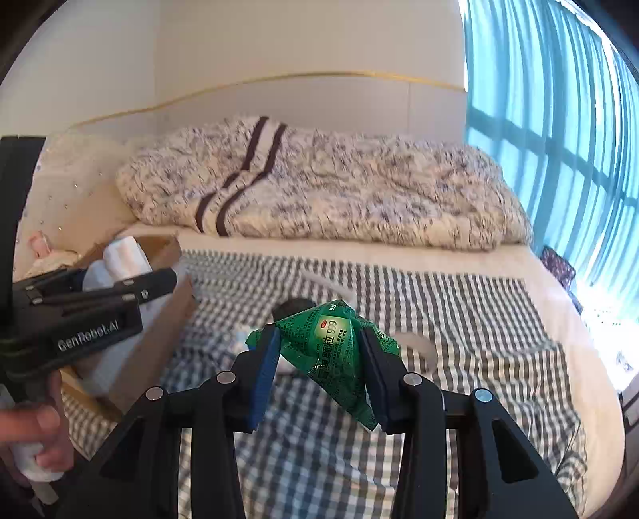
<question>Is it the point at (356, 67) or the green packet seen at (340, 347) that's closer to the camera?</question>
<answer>green packet seen at (340, 347)</answer>
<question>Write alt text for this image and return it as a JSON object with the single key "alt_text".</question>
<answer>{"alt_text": "A black gripper holds a shiny green packet above a bed with a checkered cloth, a folded patterned duvet and a cardboard box, beside bright blue curtains."}</answer>
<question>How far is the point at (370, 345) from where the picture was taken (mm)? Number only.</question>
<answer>97</answer>
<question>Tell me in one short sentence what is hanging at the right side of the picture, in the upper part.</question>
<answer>It is a sheer blue curtain with light coming through it.</answer>
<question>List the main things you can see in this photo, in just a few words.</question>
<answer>Gripper, green packet, checkered cloth, bed, folded duvet, cardboard box, curtains, hand</answer>
